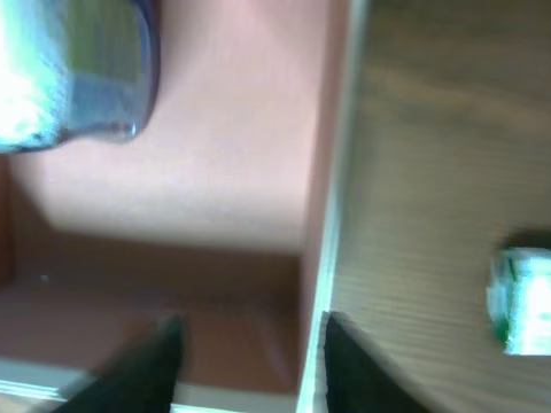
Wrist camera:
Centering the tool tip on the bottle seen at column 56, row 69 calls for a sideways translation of 6.1 centimeters left.
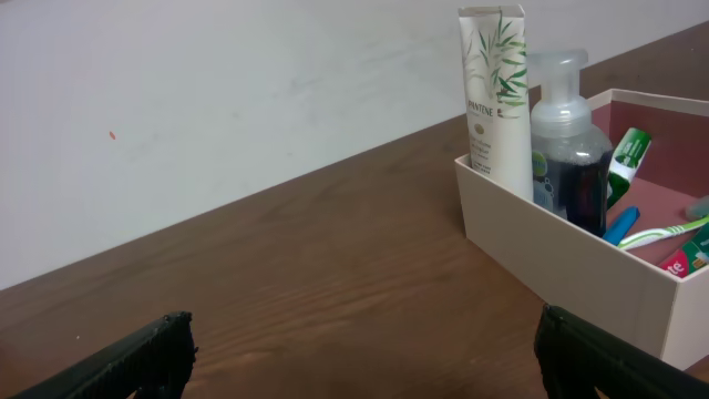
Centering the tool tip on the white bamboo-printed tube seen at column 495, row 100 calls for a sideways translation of 9.9 centimeters right.
